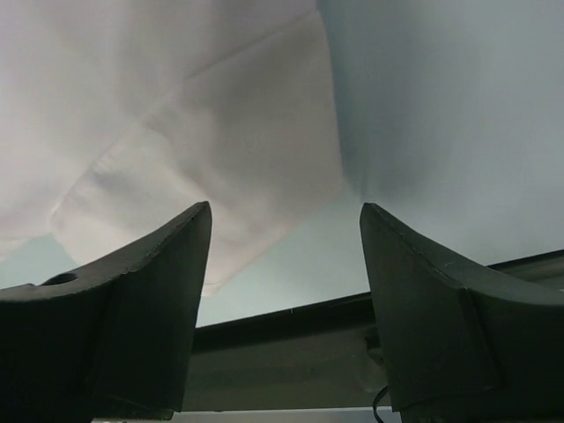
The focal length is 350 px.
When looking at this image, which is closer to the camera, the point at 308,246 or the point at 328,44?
the point at 328,44

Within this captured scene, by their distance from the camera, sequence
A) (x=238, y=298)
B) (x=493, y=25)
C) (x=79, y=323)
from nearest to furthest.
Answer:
(x=79, y=323) < (x=493, y=25) < (x=238, y=298)

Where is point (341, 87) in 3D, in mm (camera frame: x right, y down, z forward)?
(20, -46, 126)

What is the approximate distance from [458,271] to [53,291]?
82 mm

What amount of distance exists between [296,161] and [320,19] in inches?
2.21

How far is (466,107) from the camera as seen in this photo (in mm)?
123

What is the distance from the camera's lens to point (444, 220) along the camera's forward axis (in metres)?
0.154

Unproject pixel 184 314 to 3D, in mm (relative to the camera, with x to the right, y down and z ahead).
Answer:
(-34, 34, 115)

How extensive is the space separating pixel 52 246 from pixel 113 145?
101 mm

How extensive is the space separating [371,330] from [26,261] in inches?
8.97

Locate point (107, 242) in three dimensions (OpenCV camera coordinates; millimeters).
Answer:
(-103, 17, 198)

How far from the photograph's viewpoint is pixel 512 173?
0.441 feet

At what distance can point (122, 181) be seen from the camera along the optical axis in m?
0.166

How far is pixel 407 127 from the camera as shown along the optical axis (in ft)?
0.430

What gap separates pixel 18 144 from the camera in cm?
16.3

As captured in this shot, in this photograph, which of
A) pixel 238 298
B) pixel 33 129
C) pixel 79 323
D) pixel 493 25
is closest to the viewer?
pixel 79 323

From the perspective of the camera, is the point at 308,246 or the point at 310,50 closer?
the point at 310,50

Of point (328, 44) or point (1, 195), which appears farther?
point (1, 195)

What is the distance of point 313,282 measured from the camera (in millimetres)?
195

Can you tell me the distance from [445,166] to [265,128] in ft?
0.243

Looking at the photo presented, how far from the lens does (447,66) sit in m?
0.115

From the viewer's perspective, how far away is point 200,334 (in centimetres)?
24.7

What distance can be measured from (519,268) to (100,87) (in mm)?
204
